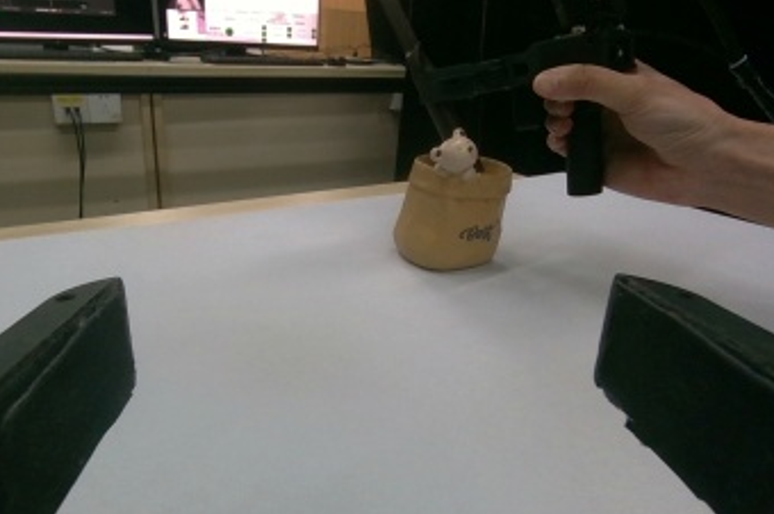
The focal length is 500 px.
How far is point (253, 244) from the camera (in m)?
0.413
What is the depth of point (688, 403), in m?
0.070
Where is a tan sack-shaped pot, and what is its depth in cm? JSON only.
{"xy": [454, 214], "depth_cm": 36.5}
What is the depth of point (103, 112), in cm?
134.1
